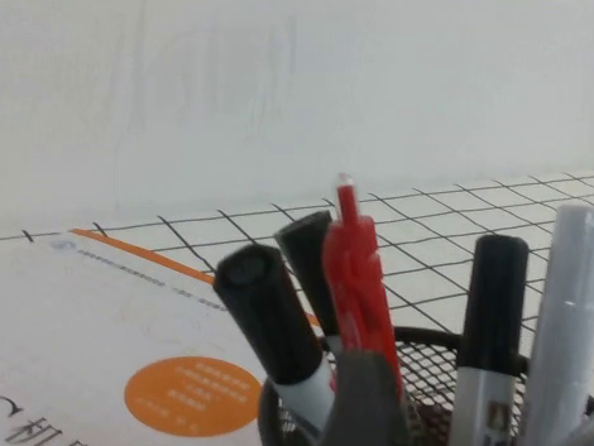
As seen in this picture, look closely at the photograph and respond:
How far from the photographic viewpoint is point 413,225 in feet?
1.96

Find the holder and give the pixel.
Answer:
[426,355]

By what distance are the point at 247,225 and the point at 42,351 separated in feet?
0.92

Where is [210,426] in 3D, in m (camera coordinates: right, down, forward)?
(-0.030, 0.071, 0.265)

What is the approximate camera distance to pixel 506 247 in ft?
0.69

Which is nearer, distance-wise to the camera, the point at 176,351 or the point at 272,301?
the point at 272,301

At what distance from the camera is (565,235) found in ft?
0.64

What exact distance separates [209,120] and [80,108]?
3.83 inches

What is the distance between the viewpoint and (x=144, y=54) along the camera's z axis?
519 millimetres

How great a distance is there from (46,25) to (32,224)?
0.13 metres

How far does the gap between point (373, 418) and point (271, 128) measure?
1.702 ft

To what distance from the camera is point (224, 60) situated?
553 mm

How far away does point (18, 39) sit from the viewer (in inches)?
18.56

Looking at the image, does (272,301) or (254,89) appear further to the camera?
(254,89)

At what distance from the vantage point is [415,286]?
493mm

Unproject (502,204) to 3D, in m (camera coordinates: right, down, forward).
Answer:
(0.177, -0.016, 0.670)

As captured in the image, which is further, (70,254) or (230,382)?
(70,254)

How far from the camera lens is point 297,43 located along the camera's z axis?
57.9cm
